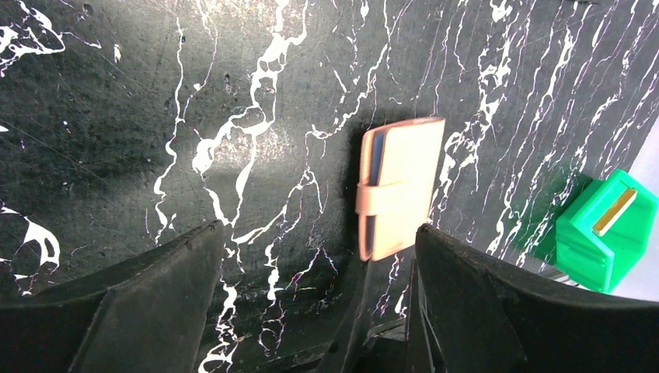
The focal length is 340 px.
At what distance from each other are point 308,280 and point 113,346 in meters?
0.21

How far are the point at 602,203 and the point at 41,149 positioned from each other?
0.63m

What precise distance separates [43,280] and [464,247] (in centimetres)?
20.3

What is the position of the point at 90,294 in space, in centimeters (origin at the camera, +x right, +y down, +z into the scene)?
(-5.0, 2.2, 7.1)

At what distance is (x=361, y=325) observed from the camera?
256 mm

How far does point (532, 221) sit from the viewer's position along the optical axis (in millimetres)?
468

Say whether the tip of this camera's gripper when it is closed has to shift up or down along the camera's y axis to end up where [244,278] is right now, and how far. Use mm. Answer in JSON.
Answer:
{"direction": "down", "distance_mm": 46}

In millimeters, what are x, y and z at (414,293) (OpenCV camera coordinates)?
(69, 79, 255)

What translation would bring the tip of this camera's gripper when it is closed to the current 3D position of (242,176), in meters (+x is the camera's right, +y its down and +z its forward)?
(-0.047, -0.026, 0.058)

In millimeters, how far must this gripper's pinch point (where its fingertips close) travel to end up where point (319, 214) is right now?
103

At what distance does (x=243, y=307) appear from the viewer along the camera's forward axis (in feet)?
0.82

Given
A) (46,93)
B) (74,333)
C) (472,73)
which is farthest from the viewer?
(472,73)

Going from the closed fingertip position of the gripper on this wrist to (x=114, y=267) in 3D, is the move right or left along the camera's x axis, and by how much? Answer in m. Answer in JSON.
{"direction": "left", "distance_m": 0.057}

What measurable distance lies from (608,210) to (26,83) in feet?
2.10

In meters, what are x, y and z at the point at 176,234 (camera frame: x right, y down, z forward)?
(-0.088, 0.026, 0.199)

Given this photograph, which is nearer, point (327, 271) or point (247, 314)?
point (247, 314)

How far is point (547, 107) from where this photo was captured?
0.37m

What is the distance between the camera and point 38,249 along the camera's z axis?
16.4 centimetres

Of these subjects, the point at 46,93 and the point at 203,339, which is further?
the point at 203,339

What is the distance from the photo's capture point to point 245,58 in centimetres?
18.1

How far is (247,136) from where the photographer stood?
0.651ft

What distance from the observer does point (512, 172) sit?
0.38 metres

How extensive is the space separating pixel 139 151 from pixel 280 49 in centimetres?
9.4

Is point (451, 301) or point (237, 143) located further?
point (237, 143)

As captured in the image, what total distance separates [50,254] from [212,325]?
4.49 inches

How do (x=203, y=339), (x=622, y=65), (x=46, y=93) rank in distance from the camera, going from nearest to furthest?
1. (x=46, y=93)
2. (x=203, y=339)
3. (x=622, y=65)

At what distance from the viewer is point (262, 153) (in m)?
0.21
